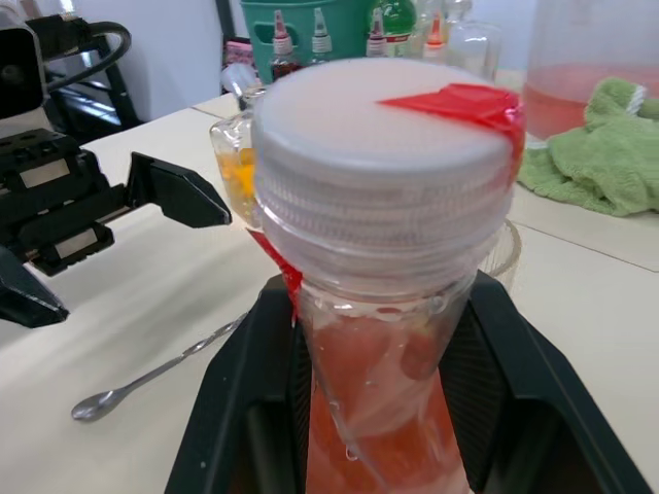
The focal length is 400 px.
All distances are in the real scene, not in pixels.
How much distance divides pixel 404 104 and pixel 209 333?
248mm

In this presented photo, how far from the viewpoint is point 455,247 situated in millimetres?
55

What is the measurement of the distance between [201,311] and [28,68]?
17.9 cm

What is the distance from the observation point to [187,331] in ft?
0.914

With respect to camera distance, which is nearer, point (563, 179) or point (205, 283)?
point (205, 283)

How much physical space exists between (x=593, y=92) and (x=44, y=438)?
51.0cm

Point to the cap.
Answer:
[381,154]

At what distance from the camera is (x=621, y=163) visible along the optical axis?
324 millimetres

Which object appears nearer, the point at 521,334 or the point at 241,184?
the point at 521,334

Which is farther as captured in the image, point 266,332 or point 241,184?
point 241,184

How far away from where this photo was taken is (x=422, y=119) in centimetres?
5.9

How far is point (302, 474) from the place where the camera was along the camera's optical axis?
6.5 centimetres

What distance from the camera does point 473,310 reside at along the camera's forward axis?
66 millimetres

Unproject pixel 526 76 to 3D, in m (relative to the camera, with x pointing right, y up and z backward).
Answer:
(0.221, 0.186, -0.452)

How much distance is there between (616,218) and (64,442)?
1.393 feet

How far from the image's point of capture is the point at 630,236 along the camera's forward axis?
12.58 inches

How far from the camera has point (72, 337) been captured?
28.2 cm

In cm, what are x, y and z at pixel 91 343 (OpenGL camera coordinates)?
(-16.4, -6.9, -27.6)
